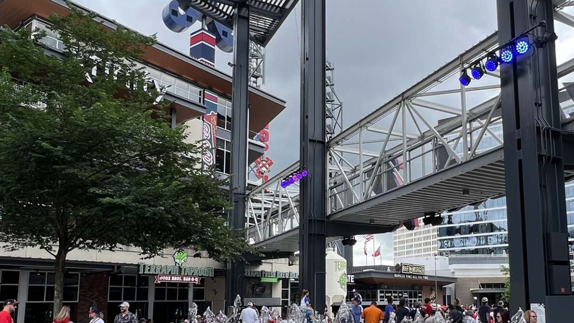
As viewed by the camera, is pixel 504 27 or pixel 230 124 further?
pixel 230 124

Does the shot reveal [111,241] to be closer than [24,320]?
Yes

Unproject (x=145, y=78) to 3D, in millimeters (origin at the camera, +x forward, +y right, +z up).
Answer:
(18998, -4707, 2732)

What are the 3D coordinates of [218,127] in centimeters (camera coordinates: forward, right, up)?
(4156, -506, 245)

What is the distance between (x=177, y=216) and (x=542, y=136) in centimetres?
1017

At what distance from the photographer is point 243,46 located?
114 feet

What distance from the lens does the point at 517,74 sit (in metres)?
11.5

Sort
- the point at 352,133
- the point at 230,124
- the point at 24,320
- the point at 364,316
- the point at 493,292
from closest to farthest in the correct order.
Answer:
the point at 364,316, the point at 352,133, the point at 24,320, the point at 230,124, the point at 493,292

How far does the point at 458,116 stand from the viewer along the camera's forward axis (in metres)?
18.8

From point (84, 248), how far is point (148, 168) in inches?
152

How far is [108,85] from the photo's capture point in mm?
17619

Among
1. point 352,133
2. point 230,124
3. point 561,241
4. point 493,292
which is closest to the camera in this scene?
point 561,241

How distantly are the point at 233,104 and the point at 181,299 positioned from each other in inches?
511

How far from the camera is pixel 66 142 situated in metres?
14.6

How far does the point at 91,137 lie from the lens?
1475 cm

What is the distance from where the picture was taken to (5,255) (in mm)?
24763

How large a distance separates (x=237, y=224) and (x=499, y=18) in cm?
2159

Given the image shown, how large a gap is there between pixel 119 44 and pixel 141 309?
18296 mm

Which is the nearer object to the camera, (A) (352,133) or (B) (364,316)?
(B) (364,316)

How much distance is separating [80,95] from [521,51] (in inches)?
498

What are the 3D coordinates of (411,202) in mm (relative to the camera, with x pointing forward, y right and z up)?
(18818, 4855, -1579)

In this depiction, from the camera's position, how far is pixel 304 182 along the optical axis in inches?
896

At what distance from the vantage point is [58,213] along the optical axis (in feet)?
51.4
